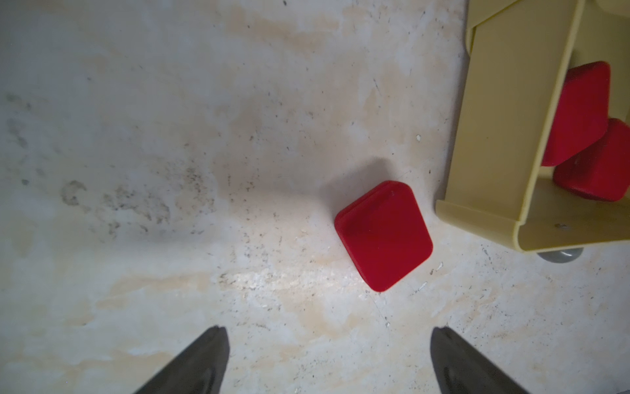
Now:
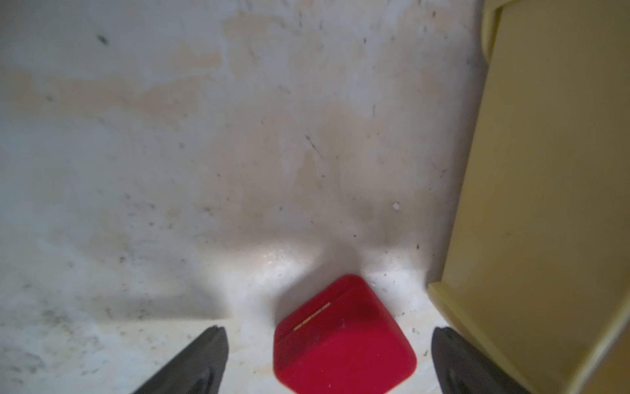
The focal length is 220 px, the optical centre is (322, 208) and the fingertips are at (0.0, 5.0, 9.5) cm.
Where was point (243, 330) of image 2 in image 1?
[311, 217]
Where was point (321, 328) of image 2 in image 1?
[374, 204]
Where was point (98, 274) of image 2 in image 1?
[233, 146]
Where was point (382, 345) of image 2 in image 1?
[413, 223]
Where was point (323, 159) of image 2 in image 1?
[381, 95]
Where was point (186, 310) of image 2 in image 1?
[278, 189]
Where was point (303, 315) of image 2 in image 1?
[357, 204]
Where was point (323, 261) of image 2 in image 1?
[372, 169]
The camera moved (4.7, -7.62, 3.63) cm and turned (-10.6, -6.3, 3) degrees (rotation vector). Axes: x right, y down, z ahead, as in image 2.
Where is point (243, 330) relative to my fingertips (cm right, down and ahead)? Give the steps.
Same point in image 1: (311, 217)
Lens distortion: small
Corrected for the turn = (311, 217) rotated by (10.6, 6.3, -3) degrees = (335, 176)
Parallax in y = 176 - 330 = -154 px
Pixels from centre = 176 - 208 = -32 px
Depth = (focal length * move down - pixels from centre * move ahead) / parallax = (220 * (-7.62) - (-32) * 3.63) / (-154) = (-1676.4 - (-116.16)) / (-154) = -1560.24 / (-154) = 10.1 cm
Right of the camera: about -3.6 cm
Down from the camera: about 5.2 cm
From the fingertips = (right, down, depth) - fingertips = (-3.6, 5.2, 10.1) - (0.0, 5.0, 9.5) = (-3.6, 0.2, 0.6) cm
Between the fingers? maybe
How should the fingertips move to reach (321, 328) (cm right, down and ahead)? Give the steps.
Same point in image 1: (374, 204)
Lens distortion: small
Corrected for the turn = (374, 204) rotated by (10.6, 6.3, -3) degrees = (400, 158)
Parallax in y = 158 - 328 = -170 px
Pixels from centre = 158 - 208 = -50 px
Depth = (focal length * move down - pixels from centre * move ahead) / parallax = (220 * (-7.62) - (-50) * 3.63) / (-170) = (-1676.4 - (-181.5)) / (-170) = -1494.9 / (-170) = 8.8 cm
Right of the camera: about 0.0 cm
Down from the camera: about 4.5 cm
From the fingertips = (right, down, depth) - fingertips = (0.0, 4.5, 8.8) - (0.0, 5.0, 9.5) = (0.0, -0.5, -0.7) cm
Between the fingers? yes
